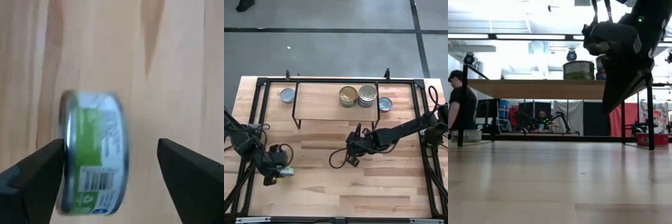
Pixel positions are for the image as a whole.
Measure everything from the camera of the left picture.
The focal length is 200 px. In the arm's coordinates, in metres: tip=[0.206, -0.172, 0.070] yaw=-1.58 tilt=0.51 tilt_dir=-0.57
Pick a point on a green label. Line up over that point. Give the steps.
Green label: pixel (95, 158)
Going straight down, the gripper lands at: (113, 149)
Offset right in the picture ≈ -0.013 m
Offset up in the picture ≈ -0.003 m
Picture right, in the arm's axes = (cos(yaw), sin(yaw)) = (cos(-1.58), sin(-1.58)) = (-0.009, -1.000)
Picture up, in the arm's axes = (-sin(yaw), cos(yaw)) = (1.000, -0.009)
Move = offset right × picture right + offset up × picture up = -0.013 × (-0.009, -1.000) + (-0.003) × (1.000, -0.009) = (-0.003, 0.013) m
Goal = tip + move = (0.206, -0.172) + (-0.003, 0.013) = (0.203, -0.159) m
Length of the move = √((-0.003)² + 0.013²) = 0.013 m
Lined up before the move (within 0.02 m)? 0.013 < 0.02, so yes
